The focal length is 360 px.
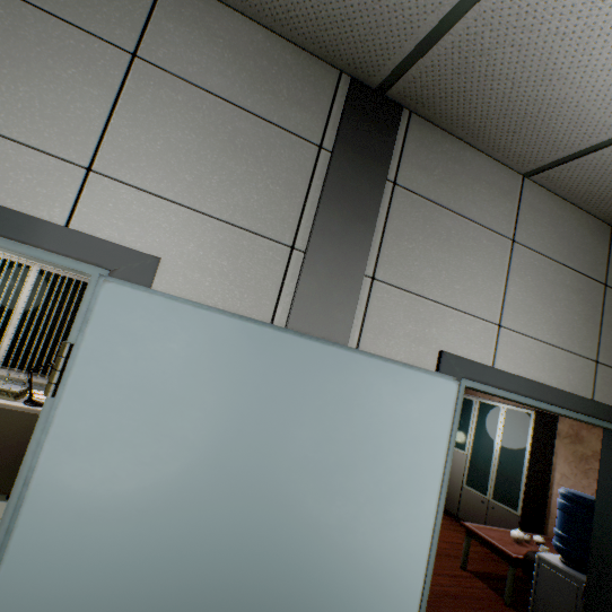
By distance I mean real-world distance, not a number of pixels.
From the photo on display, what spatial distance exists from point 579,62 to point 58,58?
1.91 m

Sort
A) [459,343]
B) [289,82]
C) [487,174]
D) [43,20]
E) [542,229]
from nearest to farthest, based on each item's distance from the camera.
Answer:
1. [43,20]
2. [289,82]
3. [459,343]
4. [487,174]
5. [542,229]

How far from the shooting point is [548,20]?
1264 millimetres

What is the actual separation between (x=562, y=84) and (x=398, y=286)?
1.02 m

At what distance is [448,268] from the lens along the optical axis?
6.16ft

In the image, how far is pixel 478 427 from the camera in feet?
22.4

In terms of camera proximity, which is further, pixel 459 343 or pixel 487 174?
pixel 487 174

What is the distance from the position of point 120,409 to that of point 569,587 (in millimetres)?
3270

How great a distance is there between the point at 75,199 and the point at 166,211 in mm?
307

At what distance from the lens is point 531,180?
7.05 feet

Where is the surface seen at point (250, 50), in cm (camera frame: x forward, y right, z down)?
(150, -24, -109)

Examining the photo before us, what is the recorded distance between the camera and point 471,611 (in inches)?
153

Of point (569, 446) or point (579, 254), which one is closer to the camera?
point (579, 254)

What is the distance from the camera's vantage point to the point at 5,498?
131 inches

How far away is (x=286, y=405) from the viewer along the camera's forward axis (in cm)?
133

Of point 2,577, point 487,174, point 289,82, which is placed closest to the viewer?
point 2,577

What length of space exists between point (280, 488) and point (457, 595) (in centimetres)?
413

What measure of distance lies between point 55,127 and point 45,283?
5329 millimetres

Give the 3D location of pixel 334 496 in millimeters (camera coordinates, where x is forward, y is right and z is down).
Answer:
(1364, 101, 700)

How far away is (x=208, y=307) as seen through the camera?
4.33 feet

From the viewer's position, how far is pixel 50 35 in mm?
1199

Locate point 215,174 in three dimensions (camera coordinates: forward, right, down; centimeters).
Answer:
(142, -37, -53)

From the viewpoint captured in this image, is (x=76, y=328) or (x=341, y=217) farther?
(x=341, y=217)
